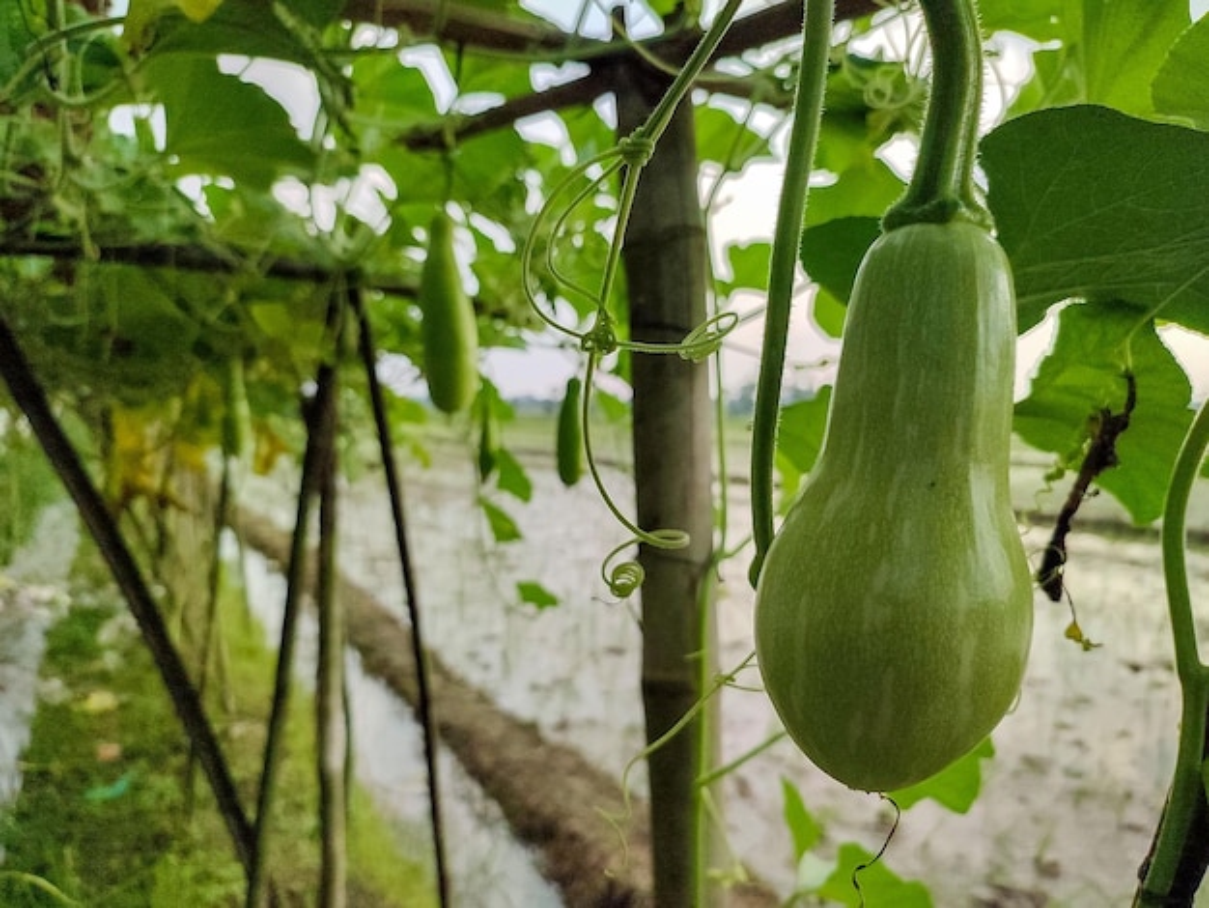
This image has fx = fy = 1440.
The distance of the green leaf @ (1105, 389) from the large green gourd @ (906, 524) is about 43.2 cm.
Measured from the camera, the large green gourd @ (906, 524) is 54.9 cm away.
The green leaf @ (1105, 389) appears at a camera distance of 92.3 cm.
